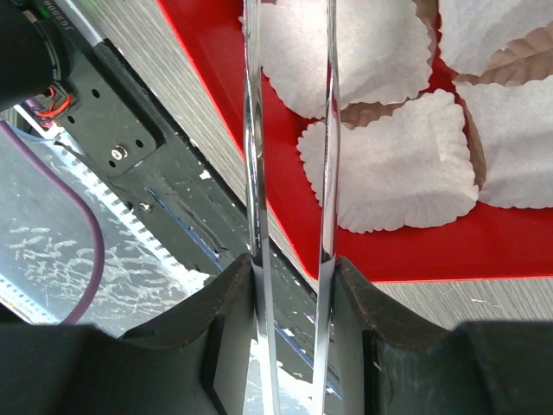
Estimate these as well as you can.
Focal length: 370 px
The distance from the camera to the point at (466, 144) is 0.163 metres.
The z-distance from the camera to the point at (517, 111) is 0.157 metres.
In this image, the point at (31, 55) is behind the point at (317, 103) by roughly 0.035 metres.
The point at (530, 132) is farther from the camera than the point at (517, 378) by 0.132 metres.
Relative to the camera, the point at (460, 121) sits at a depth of 0.160 metres.
